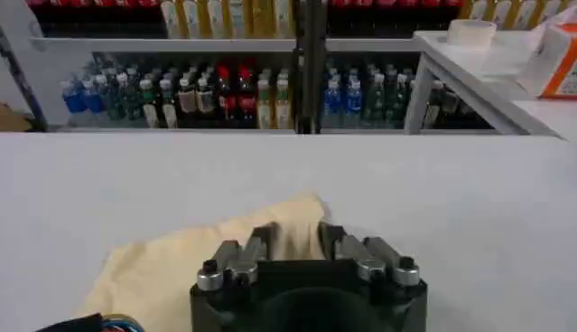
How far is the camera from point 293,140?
322mm

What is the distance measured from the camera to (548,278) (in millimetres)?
196

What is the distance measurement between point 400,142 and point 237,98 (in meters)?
0.883

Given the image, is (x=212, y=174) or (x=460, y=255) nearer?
(x=460, y=255)

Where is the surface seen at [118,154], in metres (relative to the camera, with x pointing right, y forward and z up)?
(-0.169, 0.298, 0.012)

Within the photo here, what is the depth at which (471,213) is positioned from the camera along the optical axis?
24.3 cm

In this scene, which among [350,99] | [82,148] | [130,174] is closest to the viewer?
[130,174]

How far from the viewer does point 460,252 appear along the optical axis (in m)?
0.211

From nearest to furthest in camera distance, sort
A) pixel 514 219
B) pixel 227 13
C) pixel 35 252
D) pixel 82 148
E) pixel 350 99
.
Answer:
pixel 35 252
pixel 514 219
pixel 82 148
pixel 227 13
pixel 350 99

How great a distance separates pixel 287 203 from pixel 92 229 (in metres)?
0.148

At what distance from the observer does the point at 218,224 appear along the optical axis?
22.8 cm

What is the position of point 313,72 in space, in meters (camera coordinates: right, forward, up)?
(0.085, 1.006, 0.311)

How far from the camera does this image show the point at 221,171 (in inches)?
10.95

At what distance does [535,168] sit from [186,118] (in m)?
1.077

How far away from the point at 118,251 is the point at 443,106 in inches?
44.98

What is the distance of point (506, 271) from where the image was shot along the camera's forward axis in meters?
0.199

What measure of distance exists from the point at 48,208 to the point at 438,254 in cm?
30.1

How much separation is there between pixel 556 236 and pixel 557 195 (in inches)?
2.26

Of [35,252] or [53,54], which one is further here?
[53,54]

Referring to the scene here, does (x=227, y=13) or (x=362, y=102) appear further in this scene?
(x=362, y=102)

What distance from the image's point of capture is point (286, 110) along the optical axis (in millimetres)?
1115

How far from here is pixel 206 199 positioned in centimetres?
24.9

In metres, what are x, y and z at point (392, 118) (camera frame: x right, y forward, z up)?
(0.394, 1.132, 0.178)
